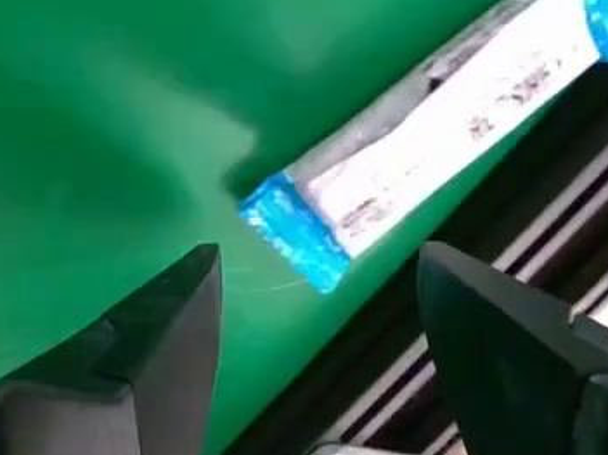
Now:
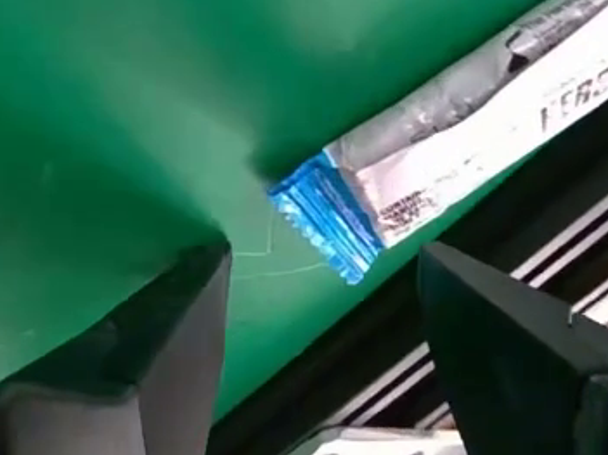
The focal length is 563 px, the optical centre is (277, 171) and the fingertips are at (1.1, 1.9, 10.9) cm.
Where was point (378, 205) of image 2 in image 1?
[334, 214]
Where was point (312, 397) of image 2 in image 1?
[311, 417]
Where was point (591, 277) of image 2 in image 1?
[588, 278]
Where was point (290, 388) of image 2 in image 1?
[289, 408]
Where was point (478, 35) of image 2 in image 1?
[407, 63]
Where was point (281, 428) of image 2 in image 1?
[284, 447]
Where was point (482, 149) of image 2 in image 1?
[419, 161]
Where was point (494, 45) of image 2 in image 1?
[417, 71]
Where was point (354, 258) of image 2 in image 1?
[323, 267]
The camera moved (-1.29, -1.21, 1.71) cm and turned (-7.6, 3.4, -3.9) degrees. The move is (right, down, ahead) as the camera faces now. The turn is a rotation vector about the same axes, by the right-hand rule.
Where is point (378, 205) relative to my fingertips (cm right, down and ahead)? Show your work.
Match in image 1: (334, 214)
Lens distortion: small
With the camera's turn undone = (334, 214) rotated by (7.6, -3.4, 3.9) degrees = (300, 142)
Shift in x = 300 − 378 = -78 px
Pixels from centre = 300 − 277 = 23 px
Depth = (focal length × move right − pixels from centre × move ahead) ÷ shift = (563 × (-1.29) − 23 × 1.71) ÷ (-78) = (-726.27 − 39.33) ÷ (-78) = -765.6 ÷ (-78) = 9.8 cm
Right of the camera = (x − centre x) × depth ÷ focal length = (378 − 277) × 9.8 ÷ 563 = 1.8 cm
Down from the camera = (y − centre y) × depth ÷ focal length = (205 − 171) × 9.8 ÷ 563 = 0.6 cm
Offset = (right, down, depth) − fingertips = (1.8, 0.6, 9.8) − (1.1, 1.9, 10.9) = (0.7, -1.3, -1.1) cm
Between the fingers? maybe
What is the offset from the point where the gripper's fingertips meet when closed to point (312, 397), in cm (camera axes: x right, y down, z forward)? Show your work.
Match in image 1: (311, 417)
Lens distortion: small
With the camera's turn undone = (311, 417) rotated by (7.6, -3.4, 3.9) degrees = (263, 333)
Shift in y = 333 − 397 = -64 px
Pixels from centre = 333 − 171 = 162 px
Depth = (focal length × move down − pixels from centre × move ahead) ÷ shift = (563 × (-1.21) − 162 × 1.71) ÷ (-64) = (-681.23 − 277.02) ÷ (-64) = -958.25 ÷ (-64) = 15.0 cm
Right of the camera = (x − centre x) × depth ÷ focal length = (312 − 277) × 15.0 ÷ 563 = 0.9 cm
Down from the camera = (y − centre y) × depth ÷ focal length = (397 − 171) × 15.0 ÷ 563 = 6.0 cm
Offset = (right, down, depth) − fingertips = (0.9, 6.0, 15.0) − (1.1, 1.9, 10.9) = (-0.2, 4.1, 4.1) cm
Between the fingers? no
